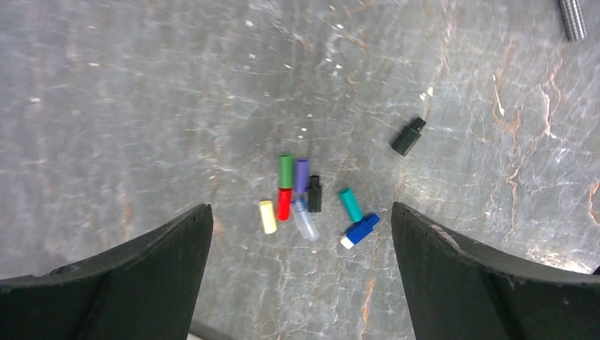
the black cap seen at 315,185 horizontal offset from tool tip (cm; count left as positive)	-1.3
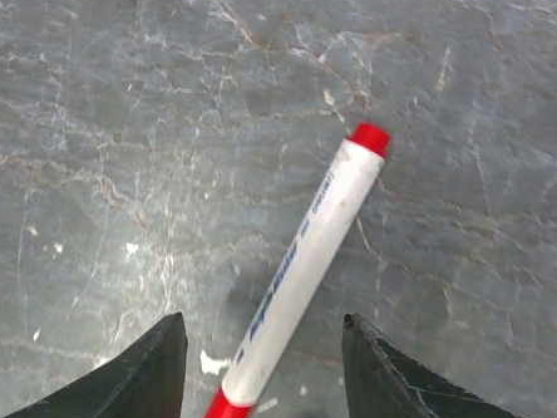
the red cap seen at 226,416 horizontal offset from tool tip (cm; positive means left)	+1.2
